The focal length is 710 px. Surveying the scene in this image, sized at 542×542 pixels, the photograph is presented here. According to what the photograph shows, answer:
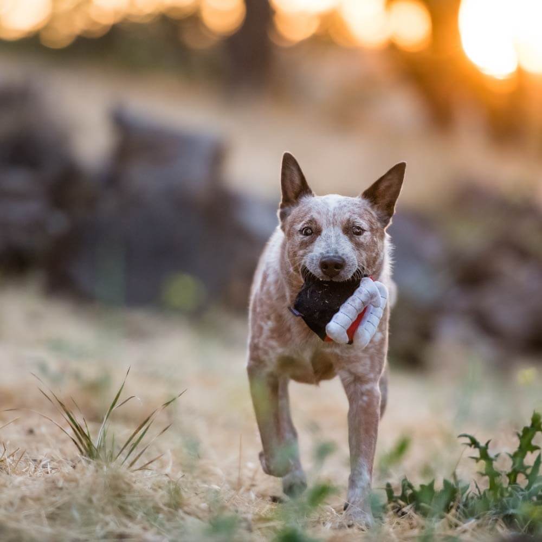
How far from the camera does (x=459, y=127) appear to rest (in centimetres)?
1700

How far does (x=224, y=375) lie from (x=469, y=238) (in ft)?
20.1

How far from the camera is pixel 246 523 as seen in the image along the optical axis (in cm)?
296

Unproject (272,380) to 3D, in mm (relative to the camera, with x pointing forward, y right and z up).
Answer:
(4230, 8, -654)

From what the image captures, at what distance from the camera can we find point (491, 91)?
1664cm

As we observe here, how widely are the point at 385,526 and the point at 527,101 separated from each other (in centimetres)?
1530

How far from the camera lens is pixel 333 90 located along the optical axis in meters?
18.9

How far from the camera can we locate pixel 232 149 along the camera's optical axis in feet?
47.5

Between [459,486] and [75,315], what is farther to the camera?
[75,315]

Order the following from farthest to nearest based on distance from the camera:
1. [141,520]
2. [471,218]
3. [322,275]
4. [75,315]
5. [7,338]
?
[471,218] → [75,315] → [7,338] → [322,275] → [141,520]

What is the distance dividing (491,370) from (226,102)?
9738 millimetres

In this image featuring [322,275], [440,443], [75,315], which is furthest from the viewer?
[75,315]

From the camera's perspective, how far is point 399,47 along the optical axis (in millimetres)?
17391

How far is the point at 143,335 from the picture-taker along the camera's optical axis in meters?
10.5

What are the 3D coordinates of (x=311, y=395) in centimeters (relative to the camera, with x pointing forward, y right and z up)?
(849, 49, -149)

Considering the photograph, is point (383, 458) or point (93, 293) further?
point (93, 293)

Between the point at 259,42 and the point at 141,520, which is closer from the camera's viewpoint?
the point at 141,520

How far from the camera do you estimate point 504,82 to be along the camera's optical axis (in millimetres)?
15930

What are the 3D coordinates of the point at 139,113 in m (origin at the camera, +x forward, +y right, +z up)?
(12.80, -2.37, 2.84)

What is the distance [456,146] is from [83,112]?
8.30 metres

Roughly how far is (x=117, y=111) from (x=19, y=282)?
343 centimetres

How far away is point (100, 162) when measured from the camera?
12.9 metres

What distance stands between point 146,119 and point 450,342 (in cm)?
648
